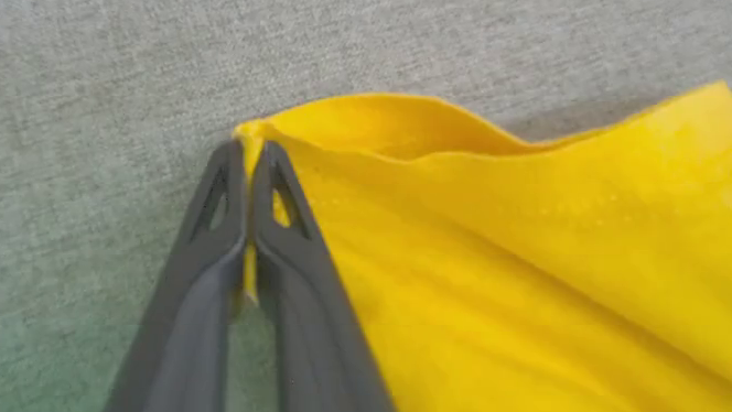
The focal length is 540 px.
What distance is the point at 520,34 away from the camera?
0.394 feet

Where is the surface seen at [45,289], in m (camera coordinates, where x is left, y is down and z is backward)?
(0.054, 0.015, -0.085)

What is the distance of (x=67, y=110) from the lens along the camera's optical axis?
0.087 metres

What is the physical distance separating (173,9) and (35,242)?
1.98 inches

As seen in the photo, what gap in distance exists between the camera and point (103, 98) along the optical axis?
0.089 m

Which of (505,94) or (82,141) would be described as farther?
(505,94)

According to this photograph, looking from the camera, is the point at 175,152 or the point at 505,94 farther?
the point at 505,94

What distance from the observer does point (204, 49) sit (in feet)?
0.316

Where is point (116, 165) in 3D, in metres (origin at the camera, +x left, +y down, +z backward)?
(0.044, -0.007, -0.089)

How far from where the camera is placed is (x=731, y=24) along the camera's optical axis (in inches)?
5.49

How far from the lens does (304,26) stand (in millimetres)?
103

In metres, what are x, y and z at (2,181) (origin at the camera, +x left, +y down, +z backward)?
(0.062, -0.003, -0.083)

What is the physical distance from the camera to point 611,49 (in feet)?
0.418

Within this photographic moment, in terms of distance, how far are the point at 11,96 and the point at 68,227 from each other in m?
0.026

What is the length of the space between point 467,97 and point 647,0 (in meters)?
0.051

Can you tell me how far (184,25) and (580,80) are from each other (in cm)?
8.4

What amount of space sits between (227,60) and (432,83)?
0.042 metres

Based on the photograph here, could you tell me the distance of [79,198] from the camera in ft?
0.286

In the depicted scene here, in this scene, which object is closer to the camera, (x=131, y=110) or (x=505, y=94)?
(x=131, y=110)

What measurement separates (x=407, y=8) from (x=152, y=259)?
0.071 meters

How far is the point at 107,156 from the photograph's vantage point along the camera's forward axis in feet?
0.292
